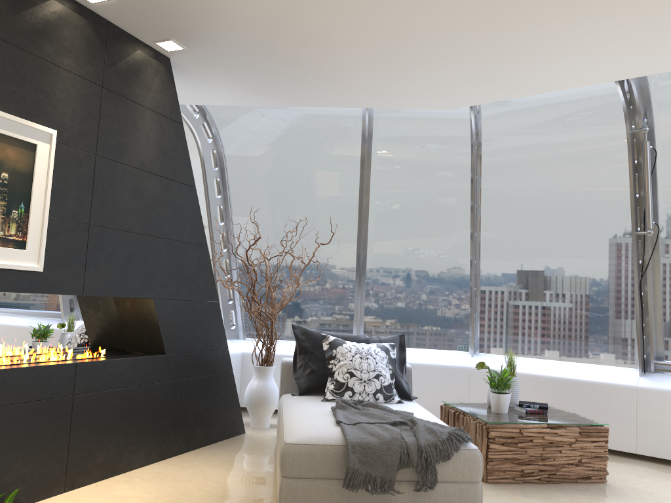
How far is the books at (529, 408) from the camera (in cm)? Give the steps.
Endpoints: (514, 406), (548, 410)
Real span ~ 27.0 cm
Apparent span = sqrt((548 - 514)**2 + (410 - 406)**2) = 34 px
Focal length ~ 580 px
Distance from the camera = focal length * real span / apparent span = 580 * 27.0 / 34 = 460.6 cm
